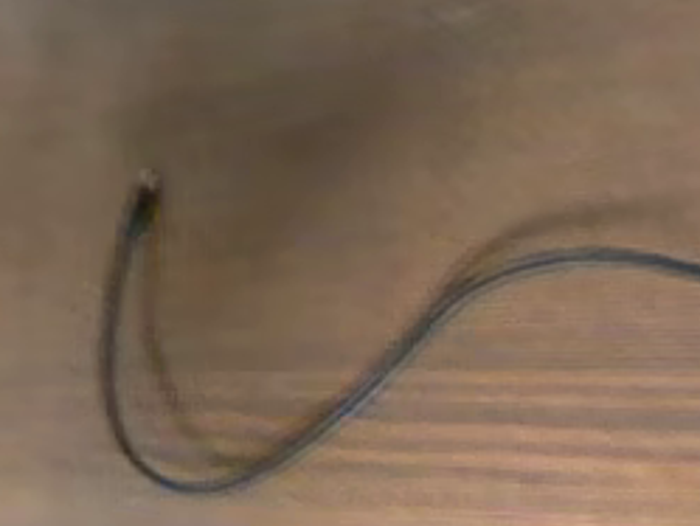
1. quick q: point column 198, row 139 farther from cam than point column 496, row 336?
Yes.
2. Distance between point column 105, row 414 and point column 543, row 40 please
Measure in centimeters. Tell me briefly.
Just about 24.3 centimeters.
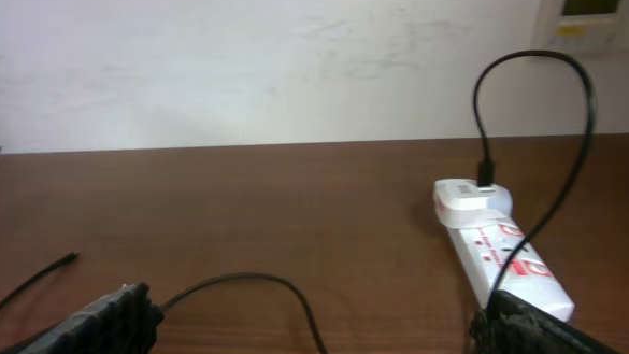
3. quick q: point column 619, row 272 farther from cam than point column 336, row 17?
No.
4. Distance between point column 336, row 17 and point column 554, row 298 please
Measure in centimeters. Tell me briefly.
Just about 45.8 centimeters.
